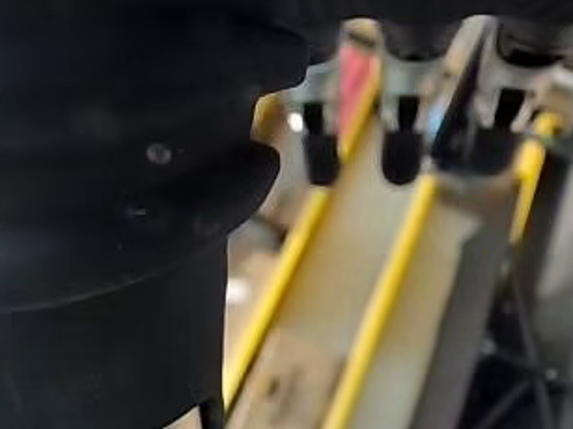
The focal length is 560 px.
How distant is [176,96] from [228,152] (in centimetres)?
1.2

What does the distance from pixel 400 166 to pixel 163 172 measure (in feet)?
0.435

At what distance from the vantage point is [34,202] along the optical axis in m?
0.055

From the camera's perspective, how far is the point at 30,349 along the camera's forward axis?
65 millimetres

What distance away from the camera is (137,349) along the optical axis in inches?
2.72

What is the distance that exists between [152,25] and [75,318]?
0.032m

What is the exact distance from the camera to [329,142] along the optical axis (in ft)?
0.546

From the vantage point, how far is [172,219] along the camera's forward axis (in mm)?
61

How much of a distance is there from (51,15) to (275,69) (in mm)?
25

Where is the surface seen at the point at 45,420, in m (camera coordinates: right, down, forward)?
(-0.029, 0.025, 0.070)

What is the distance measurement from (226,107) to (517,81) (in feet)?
0.318

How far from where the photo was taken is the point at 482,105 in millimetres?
150

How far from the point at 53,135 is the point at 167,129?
10 mm

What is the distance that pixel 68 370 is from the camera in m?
0.067

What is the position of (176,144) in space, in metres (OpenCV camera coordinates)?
(-0.011, -0.007, 0.058)

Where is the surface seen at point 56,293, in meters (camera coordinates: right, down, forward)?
(-0.023, 0.008, 0.058)

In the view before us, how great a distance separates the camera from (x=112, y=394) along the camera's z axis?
7.0 centimetres

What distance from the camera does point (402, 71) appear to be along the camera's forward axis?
149 mm
